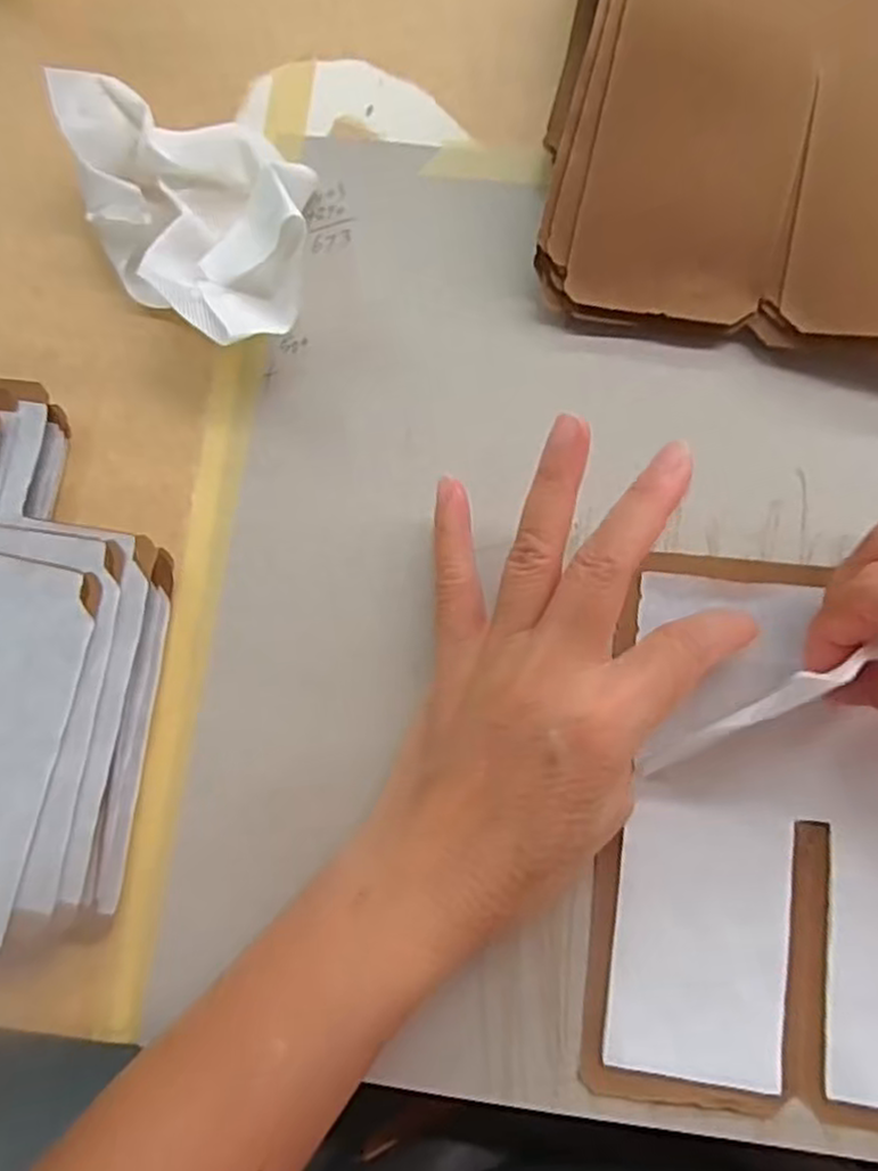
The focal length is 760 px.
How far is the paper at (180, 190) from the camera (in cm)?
30.2
